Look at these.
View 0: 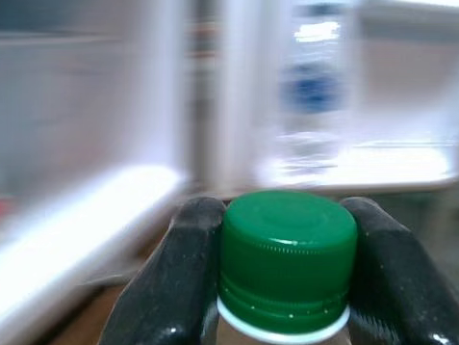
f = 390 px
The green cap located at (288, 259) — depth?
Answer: about 6.8 centimetres
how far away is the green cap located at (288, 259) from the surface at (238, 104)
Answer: about 44.4 centimetres
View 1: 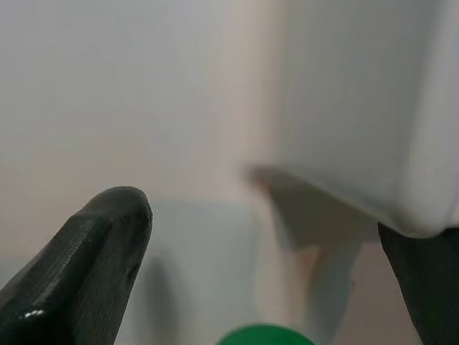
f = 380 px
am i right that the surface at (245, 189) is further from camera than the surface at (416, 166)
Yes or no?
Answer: yes
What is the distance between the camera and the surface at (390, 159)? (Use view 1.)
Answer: about 6.6 centimetres
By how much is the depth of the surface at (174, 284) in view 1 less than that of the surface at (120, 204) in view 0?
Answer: 35.4 centimetres
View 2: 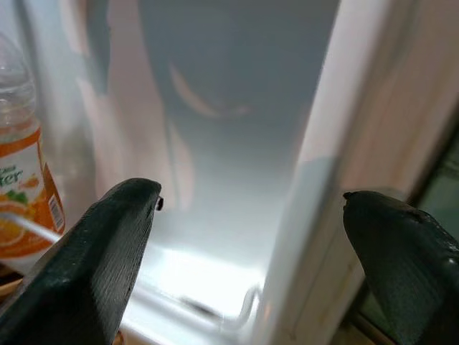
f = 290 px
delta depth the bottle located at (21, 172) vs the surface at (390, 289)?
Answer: about 13.6 centimetres
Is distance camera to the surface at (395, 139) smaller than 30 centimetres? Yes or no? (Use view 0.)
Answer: no
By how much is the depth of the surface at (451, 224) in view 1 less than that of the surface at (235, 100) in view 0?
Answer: 43.4 centimetres
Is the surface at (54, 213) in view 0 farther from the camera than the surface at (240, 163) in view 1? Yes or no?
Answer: yes
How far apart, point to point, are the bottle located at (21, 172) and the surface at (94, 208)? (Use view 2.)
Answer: about 18.1 centimetres
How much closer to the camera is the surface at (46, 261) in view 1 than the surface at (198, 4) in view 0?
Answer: 41.8 centimetres
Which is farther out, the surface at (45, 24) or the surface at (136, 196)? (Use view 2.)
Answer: the surface at (45, 24)
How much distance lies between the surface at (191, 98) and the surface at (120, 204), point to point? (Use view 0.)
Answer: about 16.5 centimetres
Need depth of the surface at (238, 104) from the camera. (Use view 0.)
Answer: about 50.0 centimetres
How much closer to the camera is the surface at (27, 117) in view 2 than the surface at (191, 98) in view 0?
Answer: 31.2 centimetres
